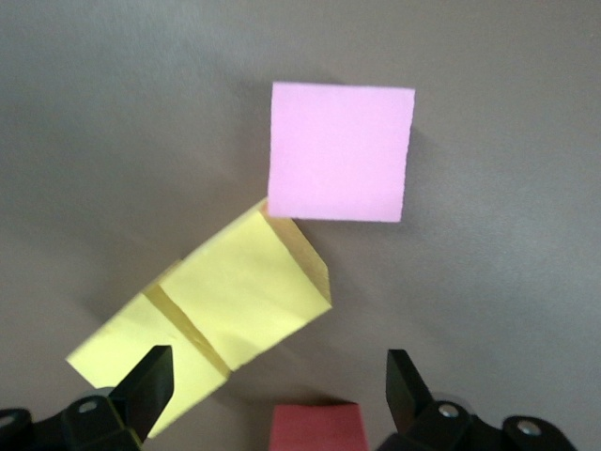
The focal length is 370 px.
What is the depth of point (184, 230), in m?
0.234
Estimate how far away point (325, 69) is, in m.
0.211
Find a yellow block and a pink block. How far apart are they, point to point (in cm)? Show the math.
Yellow block: at (254, 284), depth: about 17.7 cm
Pink block: at (339, 136), depth: about 16.0 cm
Offset in the image plane: about 7.8 cm
Depth offset = 17.7 - 16.0 = 1.7 cm
Total distance = sqrt(offset in the image plane^2 + depth offset^2) = sqrt(7.8^2 + 1.7^2) = 8.0 cm
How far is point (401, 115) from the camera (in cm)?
15.8
